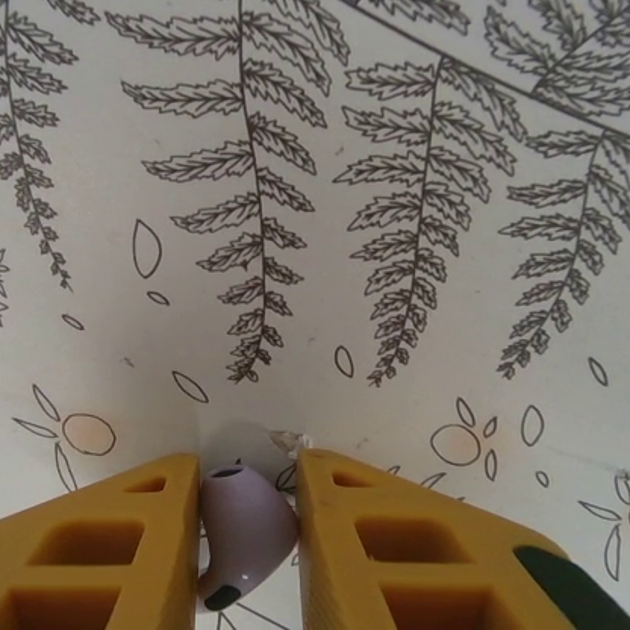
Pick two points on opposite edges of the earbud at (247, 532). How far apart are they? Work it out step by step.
Actual size ≈ 1.8 cm
Edge pixels: (247, 594), (249, 467)
Apparent size = √((249 − 247)² + (594 − 467)²) = 127 px
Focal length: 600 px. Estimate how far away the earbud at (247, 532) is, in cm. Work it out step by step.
Distance from the camera = focal length × actual size ÷ apparent size = 600 × 1.8 ÷ 127 = 8.5 cm
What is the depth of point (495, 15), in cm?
6.7
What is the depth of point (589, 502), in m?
0.091
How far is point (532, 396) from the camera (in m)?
0.085
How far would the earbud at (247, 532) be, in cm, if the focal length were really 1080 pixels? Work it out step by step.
Distance from the camera = focal length × actual size ÷ apparent size = 1080 × 1.8 ÷ 127 = 15.3 cm
